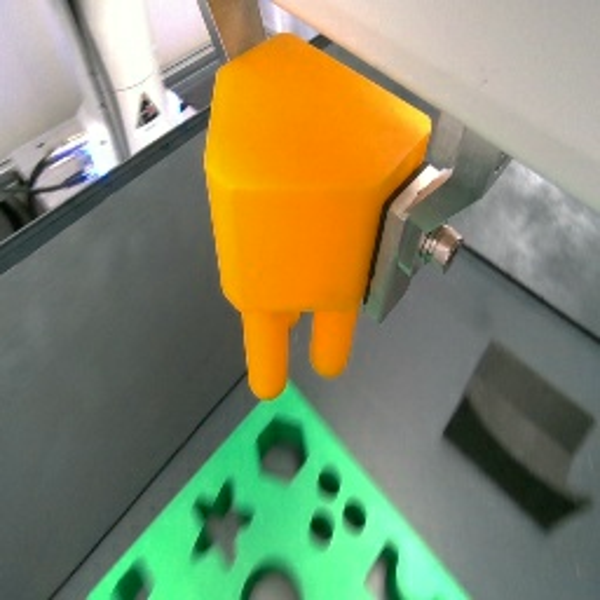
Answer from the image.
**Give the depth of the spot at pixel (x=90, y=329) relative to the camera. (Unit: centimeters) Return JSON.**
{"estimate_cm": 35.8}

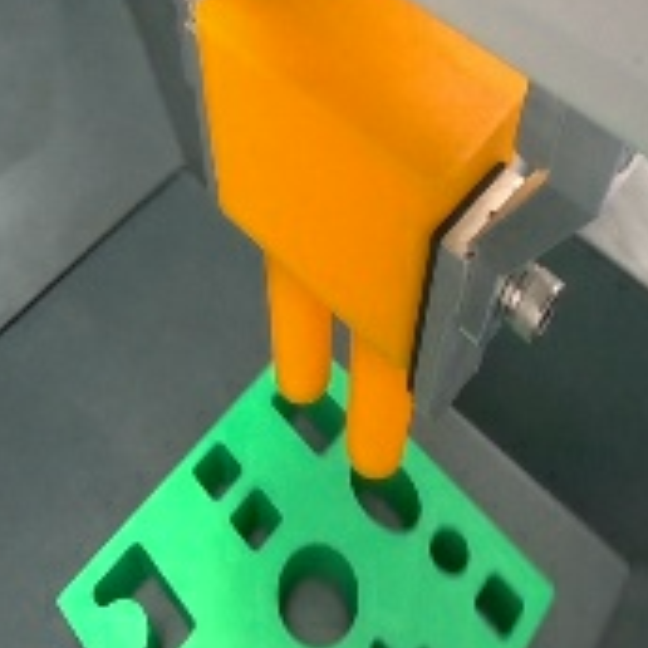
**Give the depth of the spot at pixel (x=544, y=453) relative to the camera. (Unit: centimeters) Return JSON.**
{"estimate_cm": 45.9}

